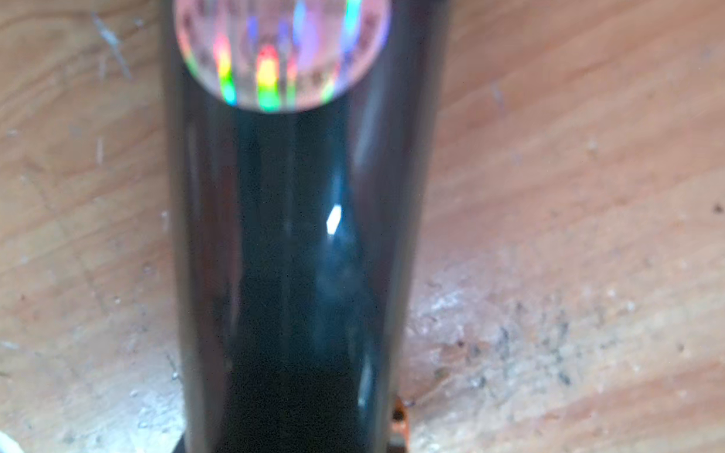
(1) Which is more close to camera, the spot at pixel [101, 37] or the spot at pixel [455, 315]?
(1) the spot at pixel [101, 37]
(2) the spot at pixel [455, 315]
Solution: (1) the spot at pixel [101, 37]
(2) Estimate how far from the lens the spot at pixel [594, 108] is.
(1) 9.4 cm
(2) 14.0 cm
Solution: (1) 9.4 cm
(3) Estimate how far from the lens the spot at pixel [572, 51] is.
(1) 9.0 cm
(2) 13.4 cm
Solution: (1) 9.0 cm
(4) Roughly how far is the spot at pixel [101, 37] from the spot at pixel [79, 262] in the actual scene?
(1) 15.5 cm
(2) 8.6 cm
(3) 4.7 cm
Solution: (3) 4.7 cm
